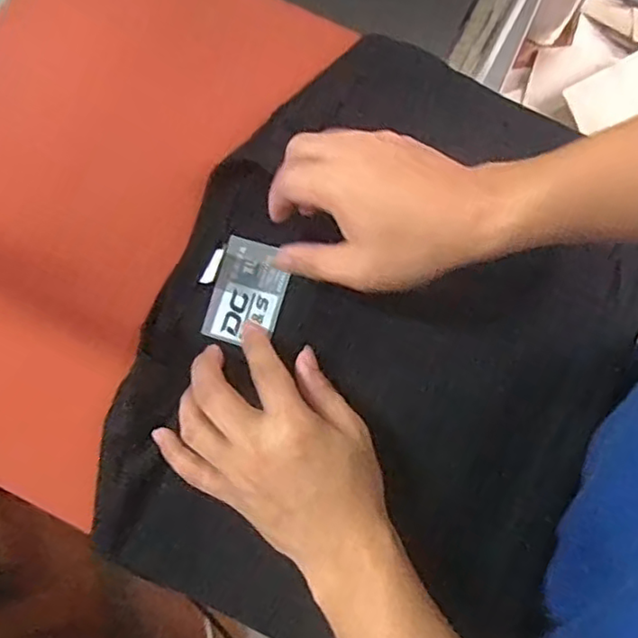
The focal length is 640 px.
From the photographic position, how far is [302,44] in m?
0.48

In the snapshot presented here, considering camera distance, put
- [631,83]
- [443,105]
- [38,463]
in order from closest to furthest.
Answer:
[38,463] < [443,105] < [631,83]

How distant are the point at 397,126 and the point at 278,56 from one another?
4.20 inches

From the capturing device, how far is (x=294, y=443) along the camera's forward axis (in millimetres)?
358

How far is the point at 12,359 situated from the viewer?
448 millimetres

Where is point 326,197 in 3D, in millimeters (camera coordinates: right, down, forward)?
(4, -67, 356)

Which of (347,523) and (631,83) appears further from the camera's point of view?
(631,83)

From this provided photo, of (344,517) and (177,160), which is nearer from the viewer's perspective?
(344,517)

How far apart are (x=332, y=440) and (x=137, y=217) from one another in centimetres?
23.1

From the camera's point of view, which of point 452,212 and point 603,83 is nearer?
point 452,212

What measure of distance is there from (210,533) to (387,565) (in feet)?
0.44

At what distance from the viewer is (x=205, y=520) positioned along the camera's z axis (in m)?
0.43

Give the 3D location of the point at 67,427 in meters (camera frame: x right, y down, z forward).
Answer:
(-0.166, 0.072, 0.430)

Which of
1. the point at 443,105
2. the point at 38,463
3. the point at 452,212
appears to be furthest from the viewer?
the point at 443,105

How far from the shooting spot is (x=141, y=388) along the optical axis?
426 millimetres

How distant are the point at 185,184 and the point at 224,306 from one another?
109 mm

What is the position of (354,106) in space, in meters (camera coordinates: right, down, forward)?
(0.026, -0.155, 0.468)

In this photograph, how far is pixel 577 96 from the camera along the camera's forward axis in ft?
4.47

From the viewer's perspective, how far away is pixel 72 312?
45.0 cm

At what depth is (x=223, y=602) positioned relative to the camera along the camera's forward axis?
1.397ft

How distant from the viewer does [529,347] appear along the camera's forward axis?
1.414 ft

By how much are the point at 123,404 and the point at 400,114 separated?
281 millimetres

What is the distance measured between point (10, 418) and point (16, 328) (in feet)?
0.20
